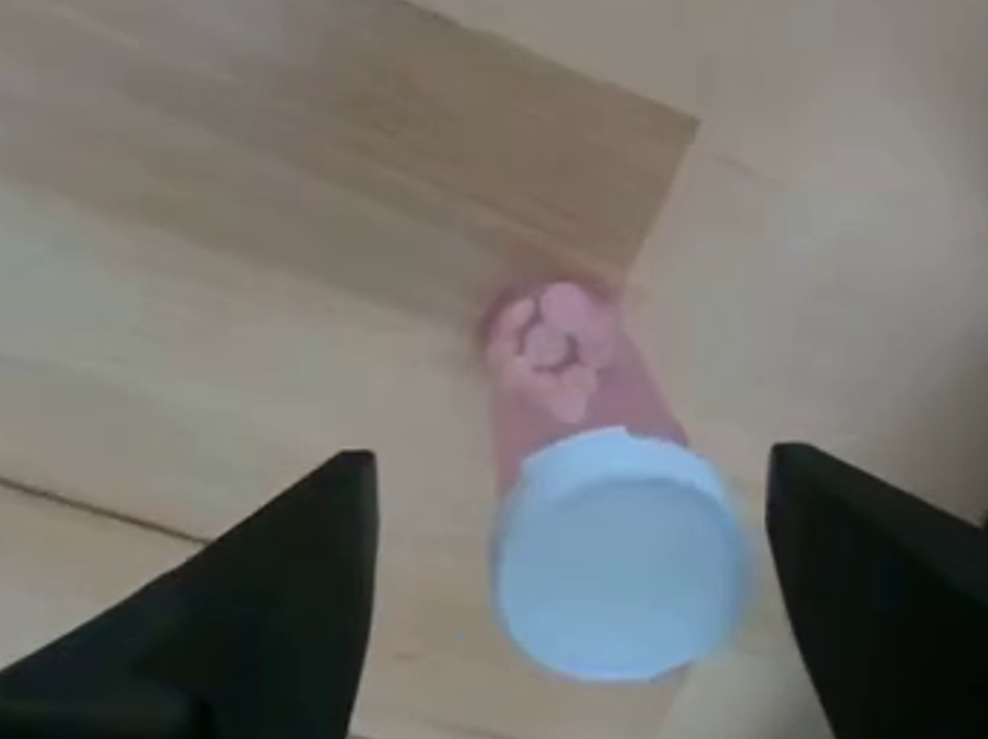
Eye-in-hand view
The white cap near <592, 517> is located 1.8 cm from the end effector's fingertips.
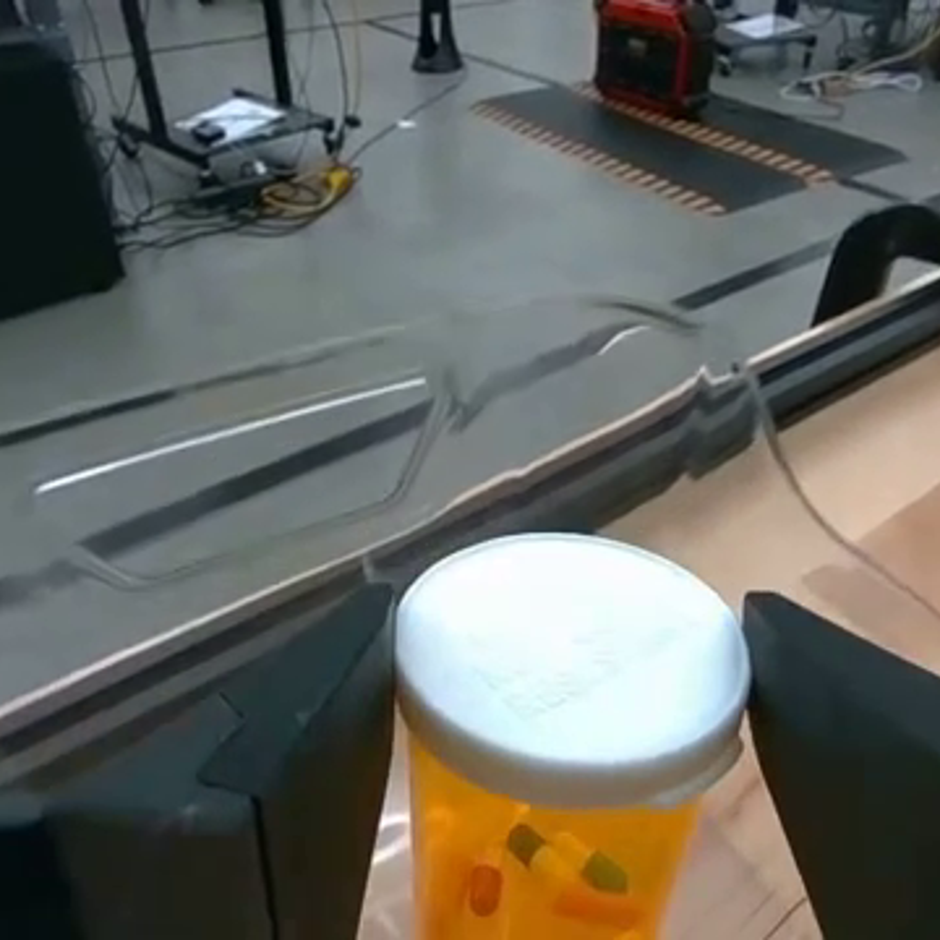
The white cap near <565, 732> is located 2.2 cm from the end effector's fingertips.
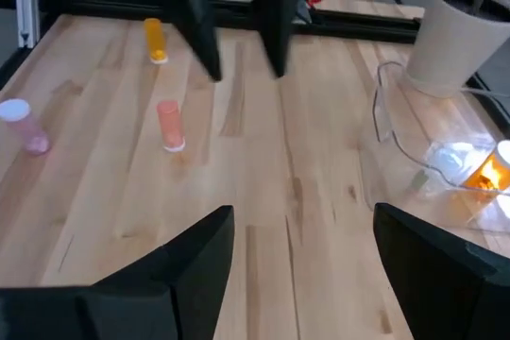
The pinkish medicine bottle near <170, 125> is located 28.1 cm from the end effector's fingertips.
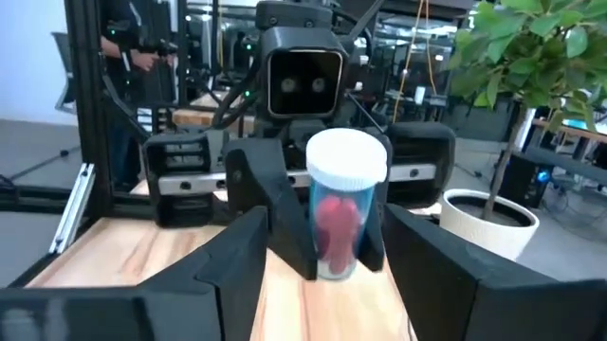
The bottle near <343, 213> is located 0.6 cm from the end effector's fingertips.
